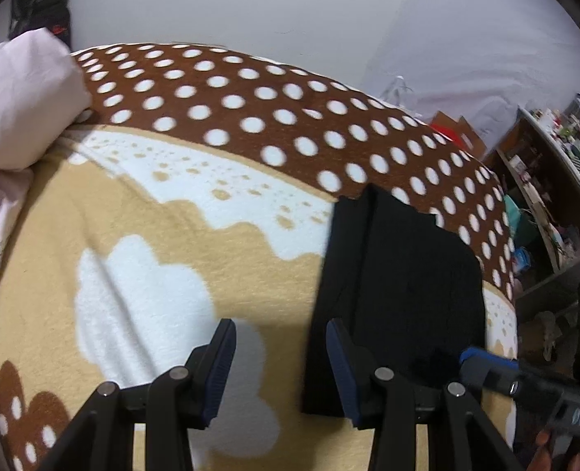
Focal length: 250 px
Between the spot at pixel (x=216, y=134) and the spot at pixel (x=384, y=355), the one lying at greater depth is the spot at pixel (x=216, y=134).
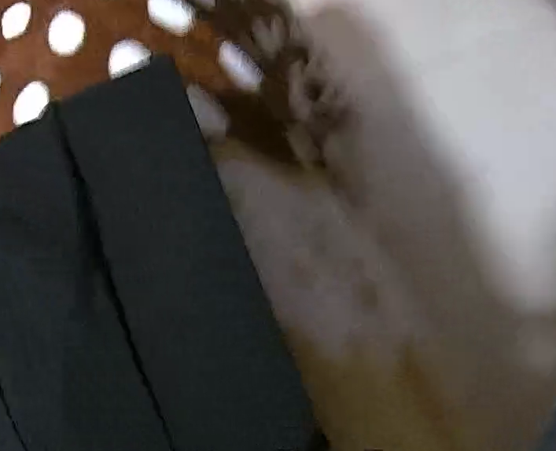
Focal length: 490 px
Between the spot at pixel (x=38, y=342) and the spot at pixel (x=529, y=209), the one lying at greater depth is the spot at pixel (x=529, y=209).
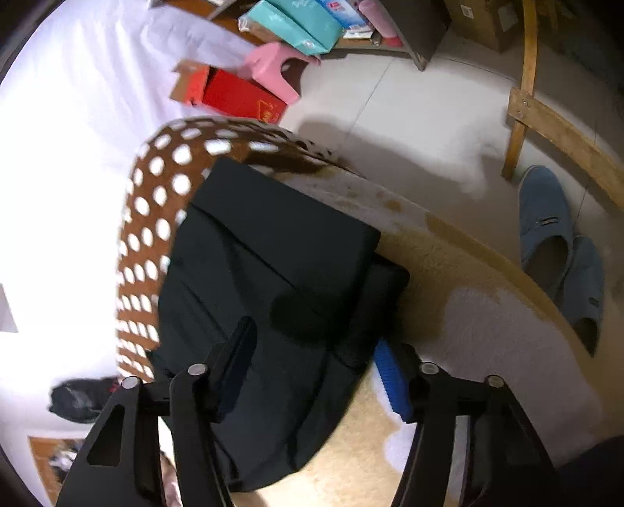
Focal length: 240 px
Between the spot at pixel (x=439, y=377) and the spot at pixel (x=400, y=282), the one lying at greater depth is the spot at pixel (x=400, y=282).
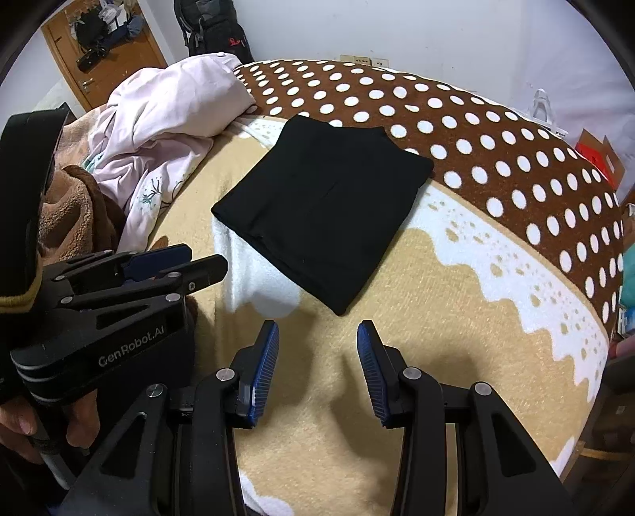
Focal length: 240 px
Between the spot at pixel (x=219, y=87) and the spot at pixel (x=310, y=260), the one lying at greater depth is the spot at pixel (x=219, y=87).
